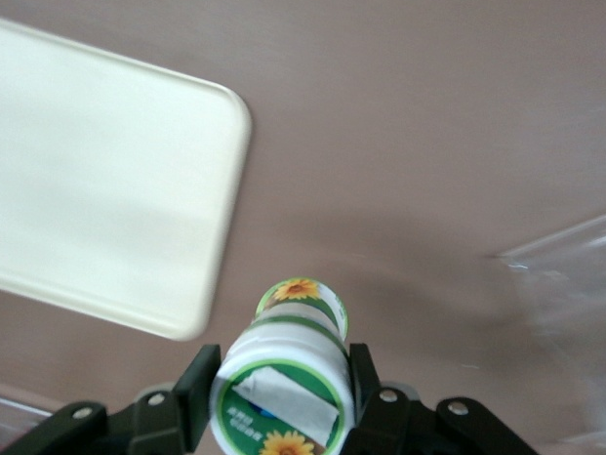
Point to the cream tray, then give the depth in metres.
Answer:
(109, 179), 0.378 metres

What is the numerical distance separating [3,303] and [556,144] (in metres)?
0.600

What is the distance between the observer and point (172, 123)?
0.360 m

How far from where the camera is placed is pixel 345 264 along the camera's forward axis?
1.258 feet

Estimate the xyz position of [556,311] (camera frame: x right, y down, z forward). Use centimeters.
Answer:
(26.0, 8.7, 37.8)

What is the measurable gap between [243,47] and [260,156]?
3.89 inches

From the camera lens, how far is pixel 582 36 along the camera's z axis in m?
0.317

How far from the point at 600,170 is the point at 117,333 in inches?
20.54

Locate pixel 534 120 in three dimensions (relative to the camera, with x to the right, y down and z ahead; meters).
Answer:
(0.211, -0.097, 0.336)

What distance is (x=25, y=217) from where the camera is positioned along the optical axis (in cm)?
39.5

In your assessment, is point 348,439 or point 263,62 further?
point 263,62

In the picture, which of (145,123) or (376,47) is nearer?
(376,47)

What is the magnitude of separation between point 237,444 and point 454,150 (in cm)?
30.8

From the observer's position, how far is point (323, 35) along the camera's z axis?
1.092ft

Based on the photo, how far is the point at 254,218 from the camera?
1.243 feet

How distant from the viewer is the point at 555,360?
0.391 m

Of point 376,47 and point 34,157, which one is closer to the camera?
point 376,47

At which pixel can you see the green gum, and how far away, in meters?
(285,384), 0.132 meters

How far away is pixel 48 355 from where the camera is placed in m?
0.438
